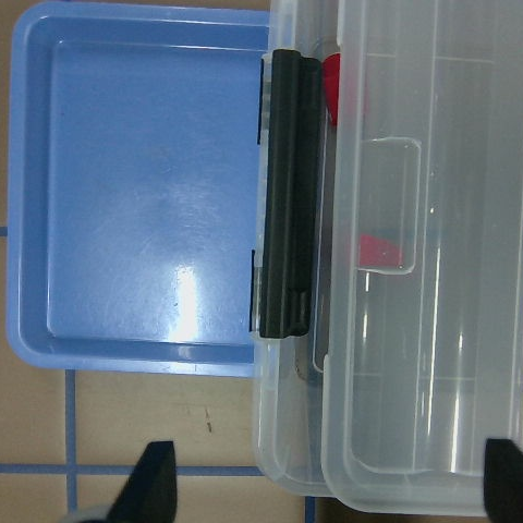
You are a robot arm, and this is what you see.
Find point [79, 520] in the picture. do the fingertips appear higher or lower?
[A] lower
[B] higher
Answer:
[B]
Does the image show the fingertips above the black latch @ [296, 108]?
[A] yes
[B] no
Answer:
[B]
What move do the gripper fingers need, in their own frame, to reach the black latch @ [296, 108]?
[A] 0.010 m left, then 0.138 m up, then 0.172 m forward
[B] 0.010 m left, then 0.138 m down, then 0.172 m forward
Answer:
[A]
